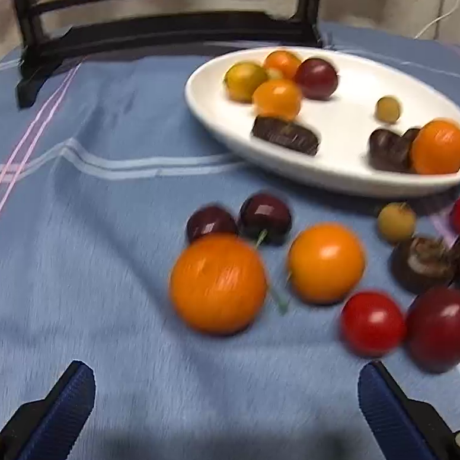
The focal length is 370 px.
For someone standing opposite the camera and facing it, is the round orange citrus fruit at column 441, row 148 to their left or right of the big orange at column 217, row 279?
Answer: left
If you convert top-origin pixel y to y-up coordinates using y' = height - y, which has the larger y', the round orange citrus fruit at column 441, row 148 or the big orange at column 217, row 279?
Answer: the round orange citrus fruit
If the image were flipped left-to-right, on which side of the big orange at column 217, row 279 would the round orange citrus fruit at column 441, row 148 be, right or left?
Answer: left
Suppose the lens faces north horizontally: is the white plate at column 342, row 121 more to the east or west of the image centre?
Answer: east
